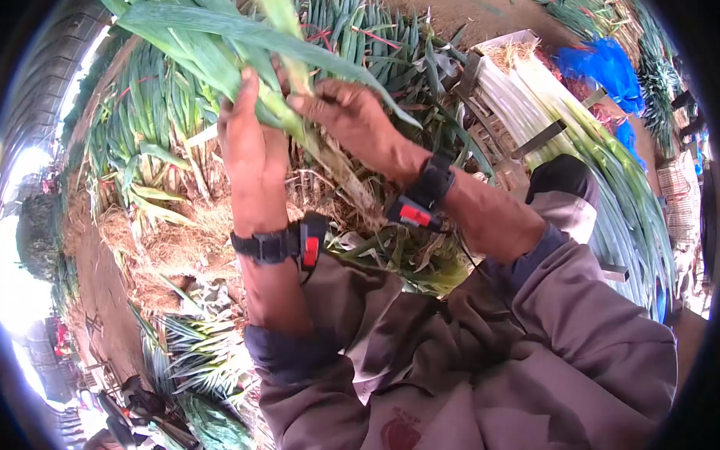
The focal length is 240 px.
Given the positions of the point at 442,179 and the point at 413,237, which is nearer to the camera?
the point at 442,179

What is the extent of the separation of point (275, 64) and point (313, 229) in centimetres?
20.2

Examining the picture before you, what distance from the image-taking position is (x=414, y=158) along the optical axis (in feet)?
0.799

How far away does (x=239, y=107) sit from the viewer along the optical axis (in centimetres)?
19.5

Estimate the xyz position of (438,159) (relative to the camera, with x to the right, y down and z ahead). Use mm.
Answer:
(85, -71, 243)

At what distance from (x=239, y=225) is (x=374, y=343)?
299 millimetres

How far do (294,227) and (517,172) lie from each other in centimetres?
63.8

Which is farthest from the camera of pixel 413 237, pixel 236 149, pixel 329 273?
pixel 413 237

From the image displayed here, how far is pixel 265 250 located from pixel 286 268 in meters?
0.042

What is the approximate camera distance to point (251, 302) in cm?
25.0

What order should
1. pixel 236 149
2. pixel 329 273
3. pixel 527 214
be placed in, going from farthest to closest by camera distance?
pixel 329 273
pixel 527 214
pixel 236 149

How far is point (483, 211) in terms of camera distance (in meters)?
0.246

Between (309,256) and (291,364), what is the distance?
135 mm

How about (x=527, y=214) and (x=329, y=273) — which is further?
(x=329, y=273)

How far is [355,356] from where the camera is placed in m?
0.362

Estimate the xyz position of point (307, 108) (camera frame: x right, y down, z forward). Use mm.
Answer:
(-59, -133, 244)

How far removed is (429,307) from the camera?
0.431 meters

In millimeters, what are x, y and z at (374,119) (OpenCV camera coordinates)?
(16, -111, 236)

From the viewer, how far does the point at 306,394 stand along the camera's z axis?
0.212 meters

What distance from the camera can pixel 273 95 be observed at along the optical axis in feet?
0.762

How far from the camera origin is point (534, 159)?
0.507 m

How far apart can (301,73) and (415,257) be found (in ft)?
1.862
